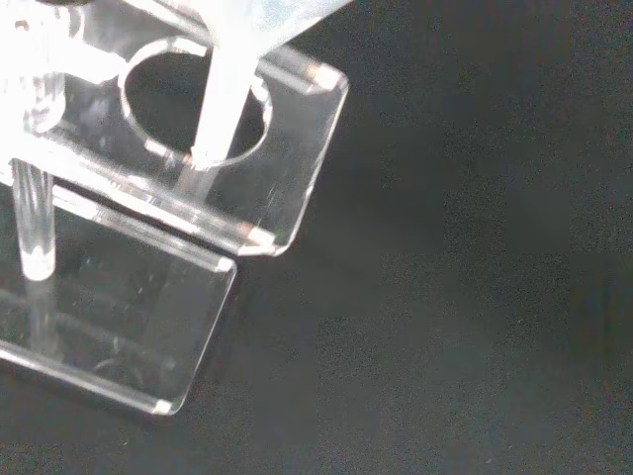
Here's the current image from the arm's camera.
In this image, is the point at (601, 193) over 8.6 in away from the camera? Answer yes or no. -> yes
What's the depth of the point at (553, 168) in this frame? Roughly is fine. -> That's 53 cm.
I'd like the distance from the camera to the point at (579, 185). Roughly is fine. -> About 53 cm.
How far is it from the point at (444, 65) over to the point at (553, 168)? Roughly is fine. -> Looks like 13 cm.
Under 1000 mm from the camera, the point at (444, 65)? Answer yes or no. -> yes
